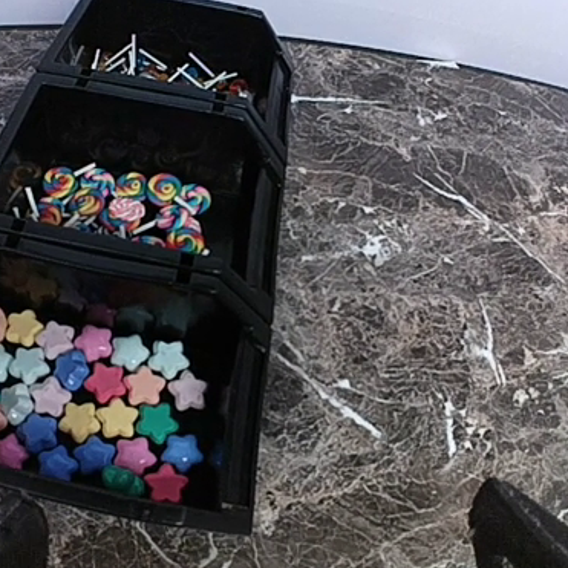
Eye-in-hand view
The distance from the gripper fingertips to the candies @ 72,366 is what (meters)? A rough figure will do. 0.22
